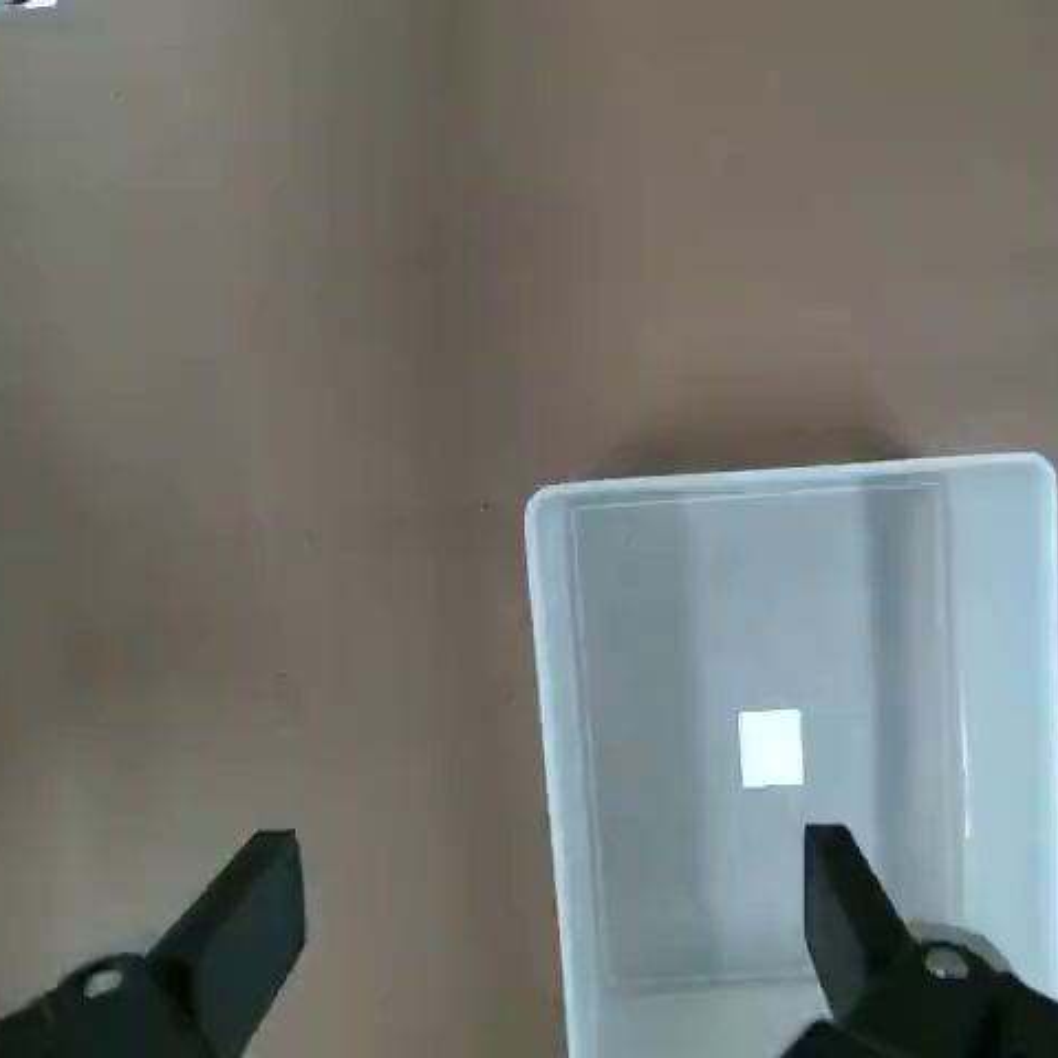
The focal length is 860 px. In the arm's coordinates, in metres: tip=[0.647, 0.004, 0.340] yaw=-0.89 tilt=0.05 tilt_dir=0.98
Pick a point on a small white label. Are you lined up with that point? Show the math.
Small white label: pixel (772, 743)
Spot straight below the gripper: (602, 588)
Offset right in the picture ≈ 0.097 m
Offset up in the picture ≈ -0.091 m
Picture right, in the arm's axes = (cos(yaw), sin(yaw)) = (cos(-0.89), sin(-0.89)) = (0.629, -0.777)
Picture up, in the arm's axes = (-sin(yaw), cos(yaw)) = (0.777, 0.629)
Move = offset right * picture right + offset up * picture up = 0.097 * (0.629, -0.777) + (-0.091) * (0.777, 0.629) = (-0.010, -0.133) m
Goal = tip + move = (0.647, 0.004) + (-0.010, -0.133) = (0.637, -0.129) m
Length of the move = sqrt((-0.010)^2 + (-0.133)^2) = 0.133 m
Lined up (within 0.02 m)? 0.133 >= 0.02, so no
